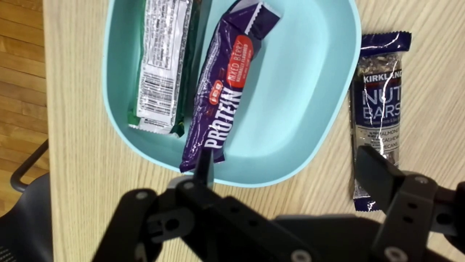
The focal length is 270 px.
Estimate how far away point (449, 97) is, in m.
0.23
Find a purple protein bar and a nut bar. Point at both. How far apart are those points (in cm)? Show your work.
Purple protein bar: pixel (223, 98), depth ≈ 20.0 cm
Nut bar: pixel (380, 98), depth ≈ 21.3 cm
Gap in the image plane ≈ 12.5 cm
Depth gap = 21.3 - 20.0 = 1.3 cm
Total distance = √(gap in the image plane² + depth gap²) = √(12.5² + 1.3²) = 12.6 cm
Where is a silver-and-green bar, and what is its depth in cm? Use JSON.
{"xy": [160, 72], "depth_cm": 20.1}
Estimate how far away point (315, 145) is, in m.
0.22
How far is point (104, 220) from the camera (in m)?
0.30
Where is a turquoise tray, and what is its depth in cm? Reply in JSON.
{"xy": [290, 108], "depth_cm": 23.9}
